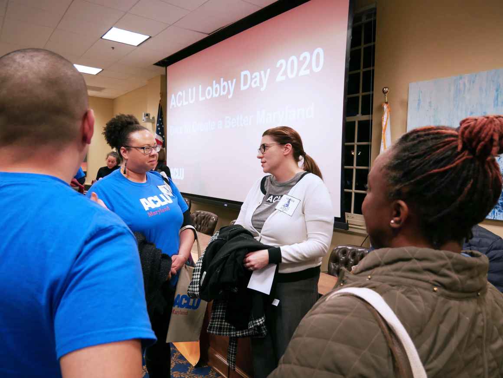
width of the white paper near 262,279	12cm
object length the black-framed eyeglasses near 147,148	16cm
